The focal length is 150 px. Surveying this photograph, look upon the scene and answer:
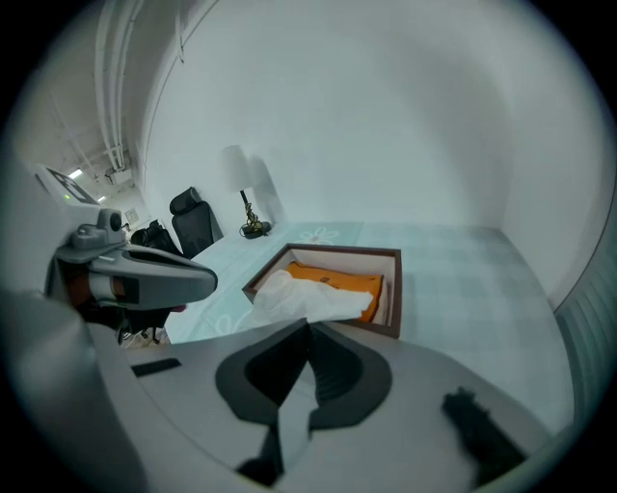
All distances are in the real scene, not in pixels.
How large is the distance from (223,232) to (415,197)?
1220 millimetres

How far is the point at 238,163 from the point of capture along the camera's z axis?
470mm

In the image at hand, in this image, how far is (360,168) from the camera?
1.347 ft

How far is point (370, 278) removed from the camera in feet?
0.603

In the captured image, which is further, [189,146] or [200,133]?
[189,146]

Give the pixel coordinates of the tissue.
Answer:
(299, 296)

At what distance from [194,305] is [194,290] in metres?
0.338

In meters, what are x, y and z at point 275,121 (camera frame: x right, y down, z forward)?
(-0.126, -0.460, 0.431)

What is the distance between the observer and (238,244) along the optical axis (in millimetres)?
608

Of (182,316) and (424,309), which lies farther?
(182,316)

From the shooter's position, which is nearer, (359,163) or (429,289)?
(429,289)

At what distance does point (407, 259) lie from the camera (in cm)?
29.5

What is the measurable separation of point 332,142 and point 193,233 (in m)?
1.251

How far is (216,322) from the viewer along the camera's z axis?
26.9cm

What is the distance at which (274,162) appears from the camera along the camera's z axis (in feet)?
1.746

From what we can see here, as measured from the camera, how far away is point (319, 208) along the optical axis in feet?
1.837

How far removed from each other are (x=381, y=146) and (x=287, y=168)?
1.121ft

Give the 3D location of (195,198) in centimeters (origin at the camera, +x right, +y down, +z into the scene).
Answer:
(-90.0, -37.8, 94.3)
